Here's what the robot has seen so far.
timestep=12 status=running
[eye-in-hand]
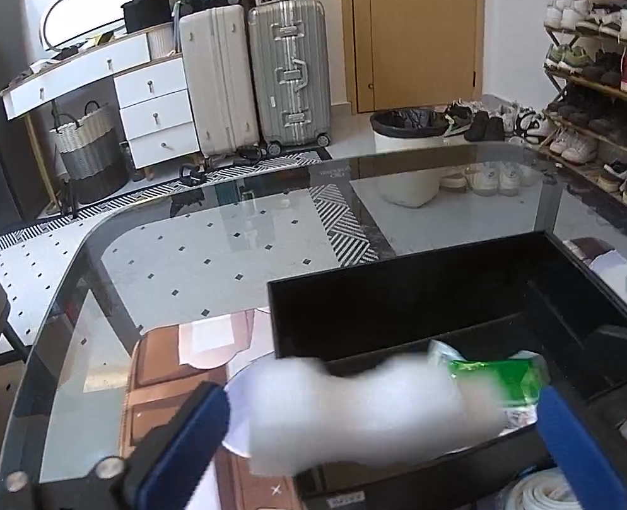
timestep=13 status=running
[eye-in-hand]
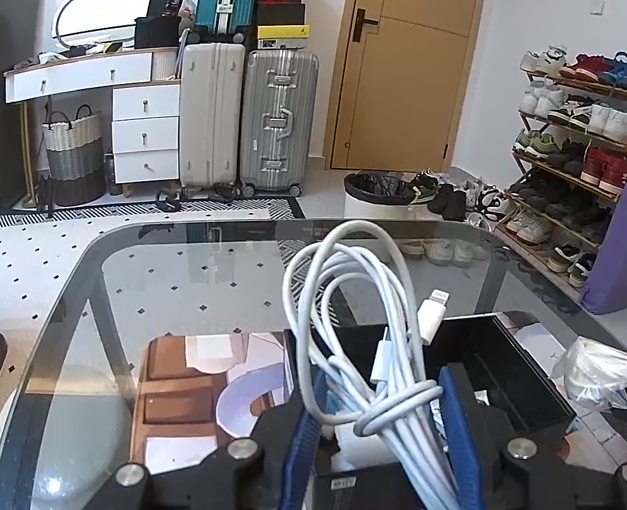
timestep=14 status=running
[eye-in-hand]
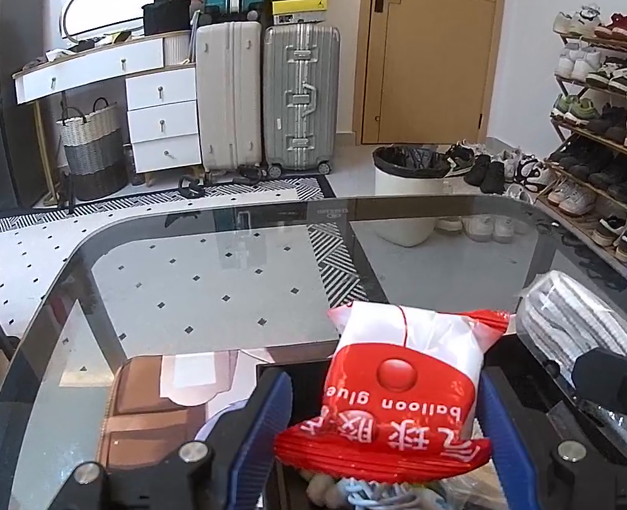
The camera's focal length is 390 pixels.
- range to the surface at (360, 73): 2.1 m
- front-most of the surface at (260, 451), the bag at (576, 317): the surface at (260, 451)
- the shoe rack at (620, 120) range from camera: 1.1 m
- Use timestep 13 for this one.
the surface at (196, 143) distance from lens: 1.8 m
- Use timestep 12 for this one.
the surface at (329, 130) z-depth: 1.9 m
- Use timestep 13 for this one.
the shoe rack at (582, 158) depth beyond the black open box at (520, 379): 1.1 m
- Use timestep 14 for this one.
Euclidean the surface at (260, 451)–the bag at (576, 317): 0.1 m
